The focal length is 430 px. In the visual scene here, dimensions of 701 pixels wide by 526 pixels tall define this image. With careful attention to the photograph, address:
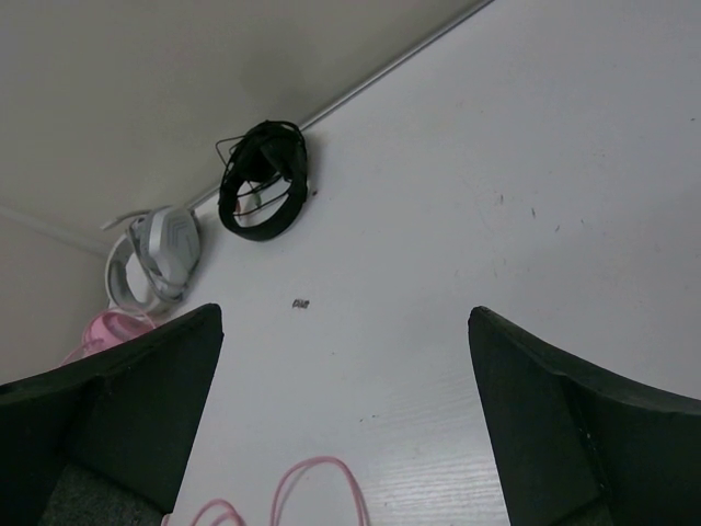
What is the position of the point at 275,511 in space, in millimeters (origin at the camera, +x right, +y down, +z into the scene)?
(-84, 247, 420)

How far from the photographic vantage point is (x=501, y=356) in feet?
0.377

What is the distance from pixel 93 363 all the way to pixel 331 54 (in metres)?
0.632

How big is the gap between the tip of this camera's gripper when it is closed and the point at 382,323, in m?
0.291

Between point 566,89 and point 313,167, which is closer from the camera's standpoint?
point 566,89

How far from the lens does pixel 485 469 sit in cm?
31.9

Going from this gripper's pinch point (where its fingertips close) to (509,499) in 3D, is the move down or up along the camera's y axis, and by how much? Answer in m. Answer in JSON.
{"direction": "down", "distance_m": 0.042}

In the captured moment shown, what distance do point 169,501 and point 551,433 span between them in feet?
0.311

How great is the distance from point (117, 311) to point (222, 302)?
0.584 ft

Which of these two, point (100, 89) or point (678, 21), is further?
point (100, 89)

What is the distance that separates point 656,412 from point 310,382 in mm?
429

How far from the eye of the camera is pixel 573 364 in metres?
0.093

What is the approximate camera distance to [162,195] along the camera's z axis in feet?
2.816

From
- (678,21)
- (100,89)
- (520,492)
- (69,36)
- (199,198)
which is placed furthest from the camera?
(199,198)

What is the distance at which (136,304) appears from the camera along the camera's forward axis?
2.344ft

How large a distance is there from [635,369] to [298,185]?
441 millimetres

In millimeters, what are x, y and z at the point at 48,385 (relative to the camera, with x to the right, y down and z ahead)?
(-57, 23, 78)

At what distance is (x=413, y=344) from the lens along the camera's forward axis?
403 millimetres

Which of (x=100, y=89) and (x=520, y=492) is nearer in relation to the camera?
(x=520, y=492)

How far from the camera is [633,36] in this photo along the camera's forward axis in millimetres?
394

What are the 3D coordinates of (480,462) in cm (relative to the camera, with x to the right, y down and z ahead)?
(9.1, 15.4, 32.4)

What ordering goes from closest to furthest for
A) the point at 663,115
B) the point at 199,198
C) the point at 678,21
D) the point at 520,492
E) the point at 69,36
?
the point at 520,492
the point at 663,115
the point at 678,21
the point at 69,36
the point at 199,198

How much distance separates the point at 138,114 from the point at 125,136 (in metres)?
0.059

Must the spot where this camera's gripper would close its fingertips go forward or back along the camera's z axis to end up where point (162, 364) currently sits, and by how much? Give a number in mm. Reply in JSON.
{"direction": "back", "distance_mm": 44}

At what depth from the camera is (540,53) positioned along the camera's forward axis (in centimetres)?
45.5

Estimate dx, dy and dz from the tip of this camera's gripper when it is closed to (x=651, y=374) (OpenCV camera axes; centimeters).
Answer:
(19.8, 5.6, 13.2)

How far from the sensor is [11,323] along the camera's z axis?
2.650 feet
